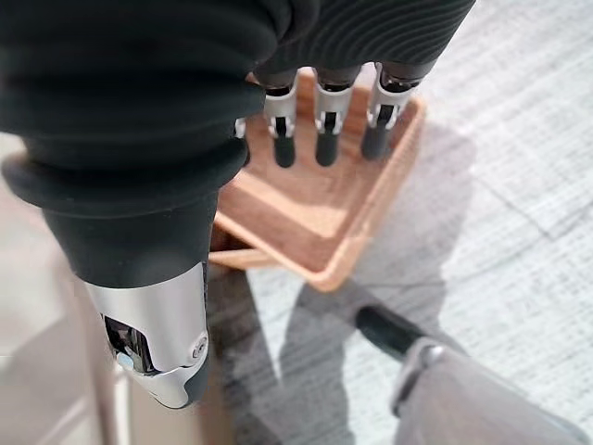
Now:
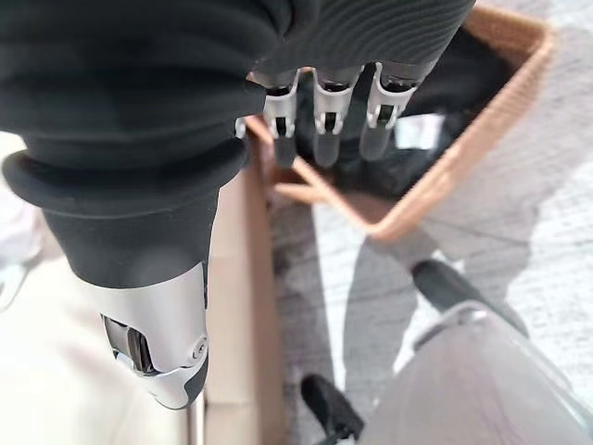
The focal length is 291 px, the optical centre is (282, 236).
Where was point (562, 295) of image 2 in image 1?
[482, 312]
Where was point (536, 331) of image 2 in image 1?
[474, 350]
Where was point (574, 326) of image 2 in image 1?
[502, 338]
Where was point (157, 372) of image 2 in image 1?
on the gripper
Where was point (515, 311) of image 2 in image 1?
[451, 336]
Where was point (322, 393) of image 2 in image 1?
out of view
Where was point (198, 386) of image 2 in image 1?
on the gripper
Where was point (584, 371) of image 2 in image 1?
[524, 378]
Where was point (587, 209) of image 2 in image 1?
[475, 236]
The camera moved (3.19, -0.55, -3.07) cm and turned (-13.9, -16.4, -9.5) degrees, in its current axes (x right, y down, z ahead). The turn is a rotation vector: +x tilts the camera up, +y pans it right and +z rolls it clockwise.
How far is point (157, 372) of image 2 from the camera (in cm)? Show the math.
In image 1: it moves with the camera, so can't triangulate
Depth ≈ 7.9 cm
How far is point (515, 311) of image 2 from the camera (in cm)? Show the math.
In image 1: (451, 336)
Lens distortion: small
Corrected for the turn = (451, 336) rotated by (13.9, 16.4, 9.5) degrees = (551, 313)
Disparity in x = 551 - 515 = 36 px
Pixels from centre = 551 - 282 = 269 px
Depth = (focal length × move right - pixels from centre × move ahead) / disparity = (291 × 3.19 - 269 × (-3.07)) / 36 = (928.29 - (-825.83)) / 36 = 1754.12 / 36 = 48.7 cm
